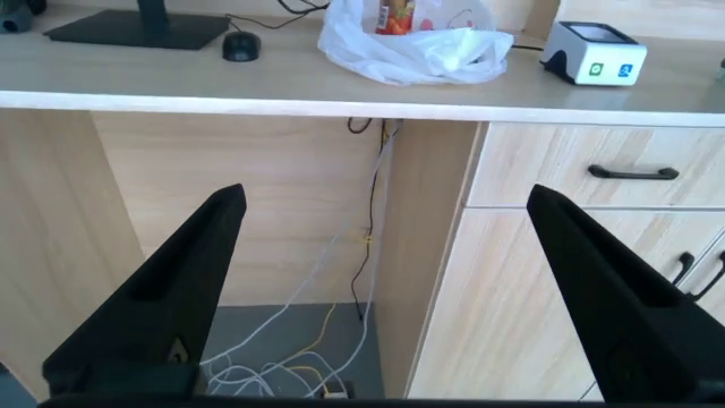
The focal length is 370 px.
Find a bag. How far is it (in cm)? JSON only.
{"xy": [454, 49], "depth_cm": 40.2}
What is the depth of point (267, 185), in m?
1.006
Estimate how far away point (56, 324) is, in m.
0.794
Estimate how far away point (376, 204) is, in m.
1.053
